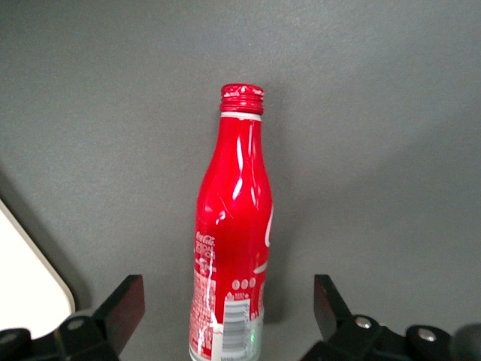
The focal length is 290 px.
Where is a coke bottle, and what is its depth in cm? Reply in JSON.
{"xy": [231, 241], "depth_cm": 17.2}
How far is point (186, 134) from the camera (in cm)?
21.6
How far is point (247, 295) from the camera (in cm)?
18.1
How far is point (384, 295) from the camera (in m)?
0.230
